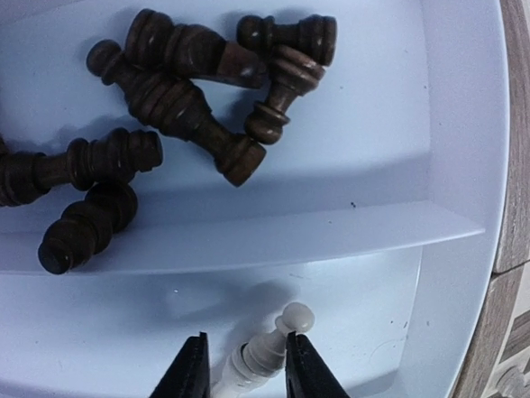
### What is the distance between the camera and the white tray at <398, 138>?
approximately 3.8 in

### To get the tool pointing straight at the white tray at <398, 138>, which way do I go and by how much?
2.0 in to the right, 2.4 in up

